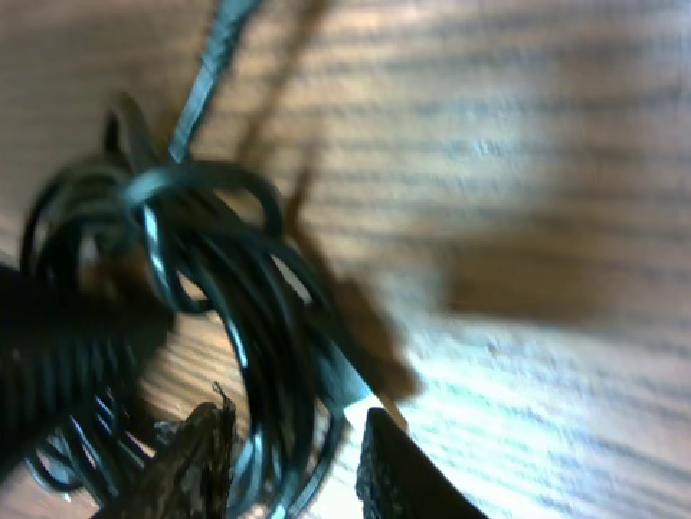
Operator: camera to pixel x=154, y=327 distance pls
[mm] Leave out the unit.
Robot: 140
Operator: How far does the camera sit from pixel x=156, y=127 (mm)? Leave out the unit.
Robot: 130
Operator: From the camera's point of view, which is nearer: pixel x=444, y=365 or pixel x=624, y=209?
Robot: pixel x=624, y=209
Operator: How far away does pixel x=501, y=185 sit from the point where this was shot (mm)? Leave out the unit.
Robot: 101
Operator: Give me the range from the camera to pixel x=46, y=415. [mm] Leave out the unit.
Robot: 115
